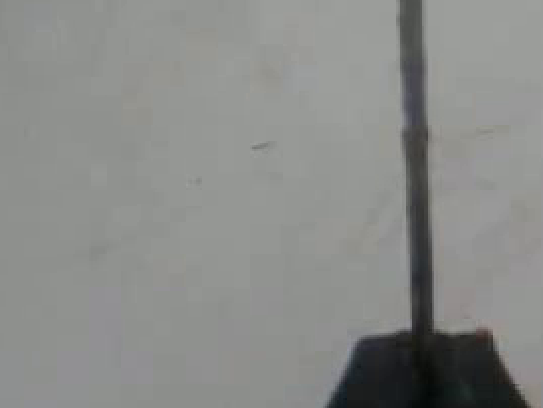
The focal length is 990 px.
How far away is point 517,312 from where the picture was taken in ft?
0.67

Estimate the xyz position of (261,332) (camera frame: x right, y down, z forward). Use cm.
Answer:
(-0.2, 2.9, 22.6)

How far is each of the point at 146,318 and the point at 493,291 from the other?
3.16 inches

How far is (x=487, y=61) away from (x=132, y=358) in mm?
108

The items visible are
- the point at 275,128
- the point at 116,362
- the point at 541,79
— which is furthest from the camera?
the point at 116,362

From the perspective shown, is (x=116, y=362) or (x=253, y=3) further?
(x=116, y=362)

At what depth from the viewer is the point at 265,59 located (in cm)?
20.9

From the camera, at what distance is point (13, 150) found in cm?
23.5

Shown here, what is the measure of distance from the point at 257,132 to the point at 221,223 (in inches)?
0.89

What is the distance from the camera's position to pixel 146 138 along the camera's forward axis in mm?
223

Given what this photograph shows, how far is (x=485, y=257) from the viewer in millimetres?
204

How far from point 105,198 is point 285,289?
0.04 m

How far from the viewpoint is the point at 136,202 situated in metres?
0.23

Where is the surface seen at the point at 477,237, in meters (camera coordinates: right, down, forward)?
(0.043, 0.007, 0.204)

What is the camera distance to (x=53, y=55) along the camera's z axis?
225mm

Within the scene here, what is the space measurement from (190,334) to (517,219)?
8.0 centimetres

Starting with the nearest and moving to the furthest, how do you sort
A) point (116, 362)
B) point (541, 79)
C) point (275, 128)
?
point (541, 79)
point (275, 128)
point (116, 362)

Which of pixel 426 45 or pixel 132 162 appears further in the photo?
pixel 132 162

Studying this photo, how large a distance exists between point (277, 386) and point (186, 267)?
0.03 metres

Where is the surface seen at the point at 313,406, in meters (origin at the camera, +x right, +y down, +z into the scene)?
(0.010, 0.045, 0.227)

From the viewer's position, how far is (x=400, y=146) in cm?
20.4

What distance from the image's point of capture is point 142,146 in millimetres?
224

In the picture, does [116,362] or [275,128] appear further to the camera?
[116,362]
